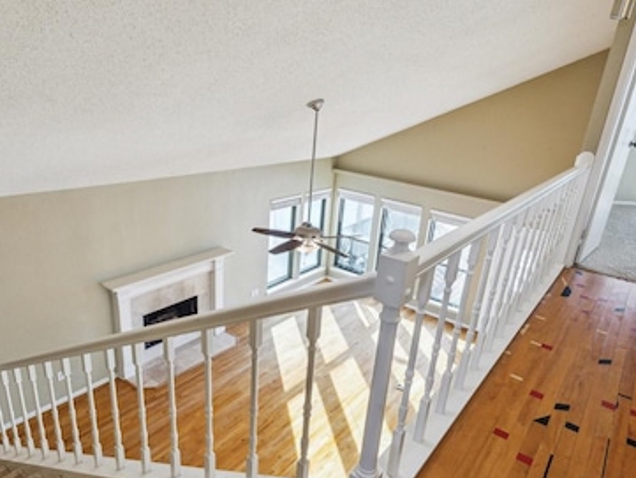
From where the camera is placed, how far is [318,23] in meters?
2.49

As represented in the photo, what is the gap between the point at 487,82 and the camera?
5.48 meters

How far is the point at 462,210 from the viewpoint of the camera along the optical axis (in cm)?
682

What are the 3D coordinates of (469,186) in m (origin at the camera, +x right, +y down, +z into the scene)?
(2.17, -0.74, 6.80)

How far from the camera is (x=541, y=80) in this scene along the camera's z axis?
601 centimetres

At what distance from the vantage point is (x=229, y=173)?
6138 millimetres

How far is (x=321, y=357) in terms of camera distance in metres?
5.95

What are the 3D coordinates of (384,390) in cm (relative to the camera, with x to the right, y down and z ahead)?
(18, 42, 126)

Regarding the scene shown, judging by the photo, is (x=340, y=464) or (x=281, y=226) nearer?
(x=340, y=464)

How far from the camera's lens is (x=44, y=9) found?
1636mm

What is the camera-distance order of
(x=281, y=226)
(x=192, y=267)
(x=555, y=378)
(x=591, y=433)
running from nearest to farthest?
1. (x=591, y=433)
2. (x=555, y=378)
3. (x=192, y=267)
4. (x=281, y=226)

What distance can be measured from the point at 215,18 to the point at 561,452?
7.49 ft

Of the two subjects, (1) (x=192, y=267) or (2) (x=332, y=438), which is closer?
(2) (x=332, y=438)

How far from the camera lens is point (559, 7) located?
3.58 metres

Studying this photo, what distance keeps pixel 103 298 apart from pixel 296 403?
242 centimetres

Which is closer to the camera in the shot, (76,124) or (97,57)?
(97,57)

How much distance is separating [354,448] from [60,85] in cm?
394

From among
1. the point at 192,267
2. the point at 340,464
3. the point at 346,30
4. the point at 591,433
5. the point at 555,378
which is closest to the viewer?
the point at 591,433

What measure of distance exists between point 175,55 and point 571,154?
17.3ft

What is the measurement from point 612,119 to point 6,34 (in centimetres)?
361

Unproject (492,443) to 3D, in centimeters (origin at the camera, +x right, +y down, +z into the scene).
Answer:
(68, 80, 179)

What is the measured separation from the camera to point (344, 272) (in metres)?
8.61

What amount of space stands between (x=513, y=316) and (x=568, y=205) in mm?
1031
